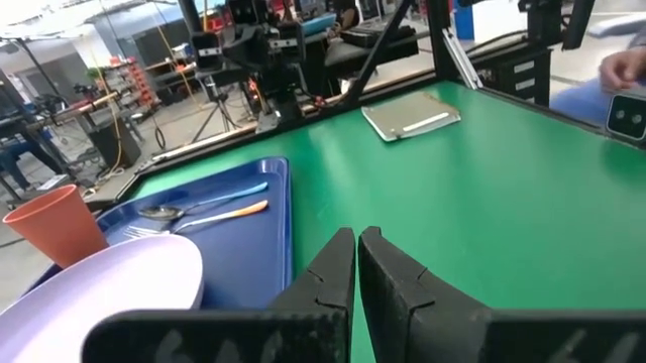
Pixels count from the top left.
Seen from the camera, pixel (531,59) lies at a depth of 72 cm.
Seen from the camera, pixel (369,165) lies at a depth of 45 cm.
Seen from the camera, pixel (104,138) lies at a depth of 325 cm.
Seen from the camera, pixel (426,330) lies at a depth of 5 cm.
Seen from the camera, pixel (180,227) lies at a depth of 46 cm.
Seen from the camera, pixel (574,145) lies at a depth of 35 cm.
